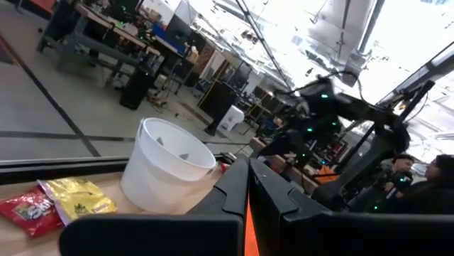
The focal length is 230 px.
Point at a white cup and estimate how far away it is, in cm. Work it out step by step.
Pixel: (167, 167)
Opposite edges: (131, 156), (199, 181)
Span in the image = sqrt((199 - 131)^2 + (181 - 156)^2) = 72 px
Actual span: about 11.9 cm
Depth = focal length * actual span / span in the image = 230 * 11.9 / 72 = 38.0 cm
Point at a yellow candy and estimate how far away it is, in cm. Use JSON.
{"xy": [79, 198], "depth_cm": 30.4}
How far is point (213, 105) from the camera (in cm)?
499.1
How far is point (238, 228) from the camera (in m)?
0.03
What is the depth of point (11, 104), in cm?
183.0
